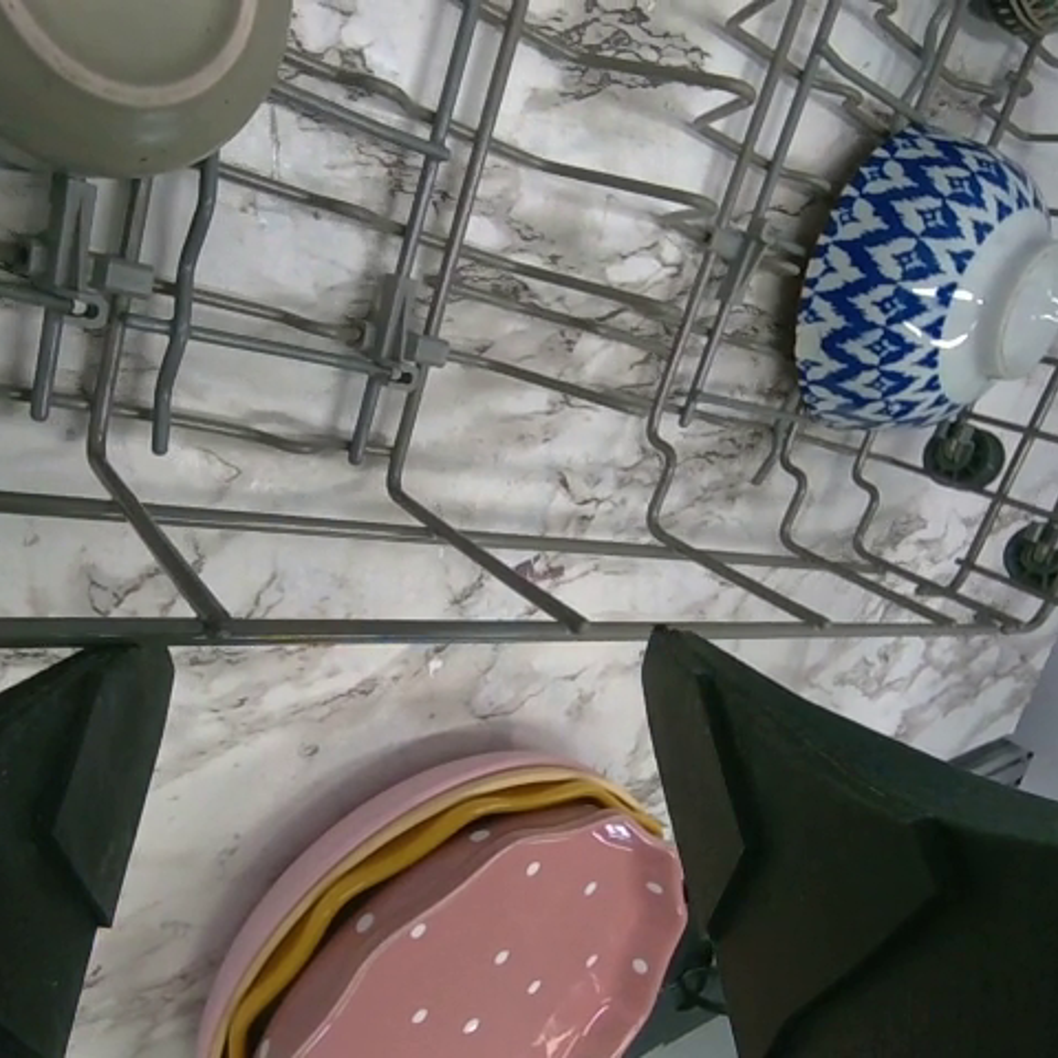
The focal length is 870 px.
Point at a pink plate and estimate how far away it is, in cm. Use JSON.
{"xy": [532, 946], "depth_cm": 32.7}
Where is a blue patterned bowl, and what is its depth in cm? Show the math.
Location: (937, 281)
Edges: (894, 424), (981, 146)
Apparent size = sqrt((981 - 894)^2 + (424 - 146)^2) = 291 px
Actual size ≈ 10.0 cm
Depth = focal length * actual size / apparent size = 870 * 10.0 / 291 = 29.9 cm
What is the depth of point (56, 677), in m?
0.11
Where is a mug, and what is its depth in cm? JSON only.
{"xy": [87, 87], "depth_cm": 12.9}
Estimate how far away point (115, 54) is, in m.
0.13
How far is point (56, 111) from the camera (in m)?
0.13
